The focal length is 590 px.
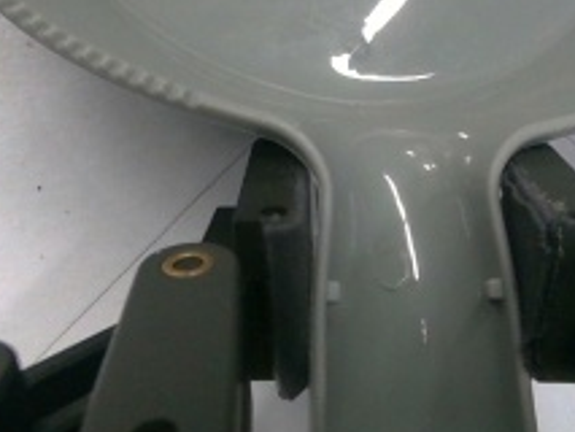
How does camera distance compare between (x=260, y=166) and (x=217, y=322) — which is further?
(x=260, y=166)

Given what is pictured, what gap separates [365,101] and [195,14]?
0.131ft

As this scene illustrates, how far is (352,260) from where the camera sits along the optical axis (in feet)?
0.31

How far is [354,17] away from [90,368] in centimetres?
9.0

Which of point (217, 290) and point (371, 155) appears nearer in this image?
point (217, 290)

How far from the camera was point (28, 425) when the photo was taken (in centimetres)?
6.7

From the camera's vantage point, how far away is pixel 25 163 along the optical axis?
13.1 centimetres

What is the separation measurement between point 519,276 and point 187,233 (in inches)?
2.72

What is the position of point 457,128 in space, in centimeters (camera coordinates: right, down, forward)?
(3.1, -1.6, 10.5)

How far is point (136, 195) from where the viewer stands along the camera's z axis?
0.424ft

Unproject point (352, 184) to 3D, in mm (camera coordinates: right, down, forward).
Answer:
(11, -5, 101)

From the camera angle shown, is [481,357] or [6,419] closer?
[6,419]

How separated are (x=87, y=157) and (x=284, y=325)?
6.9cm

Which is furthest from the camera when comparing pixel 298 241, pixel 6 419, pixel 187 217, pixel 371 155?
pixel 187 217

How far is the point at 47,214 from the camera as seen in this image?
12.8cm

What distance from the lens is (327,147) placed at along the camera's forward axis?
0.10m

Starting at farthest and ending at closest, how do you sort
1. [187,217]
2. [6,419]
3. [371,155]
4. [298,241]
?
[187,217], [371,155], [298,241], [6,419]

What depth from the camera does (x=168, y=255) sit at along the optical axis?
0.270ft

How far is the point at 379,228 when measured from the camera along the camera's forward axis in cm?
9.6

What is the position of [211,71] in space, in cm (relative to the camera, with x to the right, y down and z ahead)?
(-1.4, -2.9, 12.0)

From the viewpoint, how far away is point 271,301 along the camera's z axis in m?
0.08
